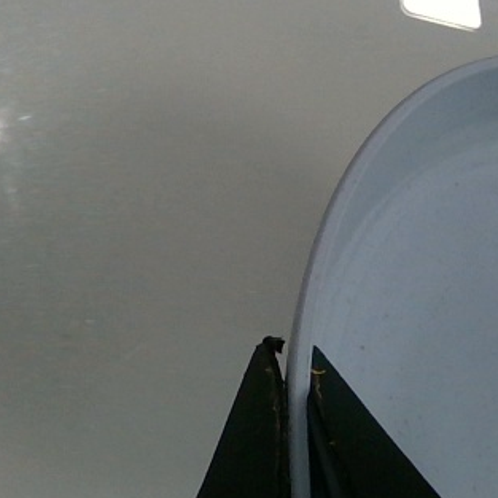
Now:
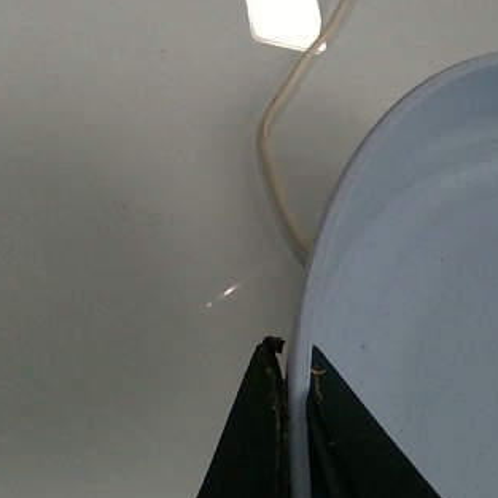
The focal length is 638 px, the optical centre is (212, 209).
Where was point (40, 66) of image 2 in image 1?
[349, 12]
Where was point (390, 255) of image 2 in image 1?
moved
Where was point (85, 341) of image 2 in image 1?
hidden
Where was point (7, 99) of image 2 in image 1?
[320, 46]
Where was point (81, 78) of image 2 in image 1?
[390, 28]
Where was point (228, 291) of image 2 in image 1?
out of view
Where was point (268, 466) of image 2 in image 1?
on the gripper
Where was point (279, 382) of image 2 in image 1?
on the gripper
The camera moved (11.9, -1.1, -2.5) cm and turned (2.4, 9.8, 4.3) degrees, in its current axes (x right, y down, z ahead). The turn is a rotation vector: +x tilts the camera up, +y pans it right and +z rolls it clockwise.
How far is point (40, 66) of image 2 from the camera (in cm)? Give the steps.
Match in image 1: (349, 12)
Lens distortion: small
Without the rotation = (349, 12) rotated by (-2.4, -9.8, -4.3) degrees = (223, 39)
Shift in x = 223 - 40 = 183 px
Pixels from centre = 223 - 212 = 11 px
Depth = (focal length × move right - pixels from centre × move ahead) / shift = (638 × 11.9 - 11 × (-2.5)) / 183 = (7592.2 - (-27.5)) / 183 = 7619.7 / 183 = 41.6 cm
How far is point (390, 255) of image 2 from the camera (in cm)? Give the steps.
Match in image 1: it moved, so can't triangulate
Depth ≈ 13.1 cm
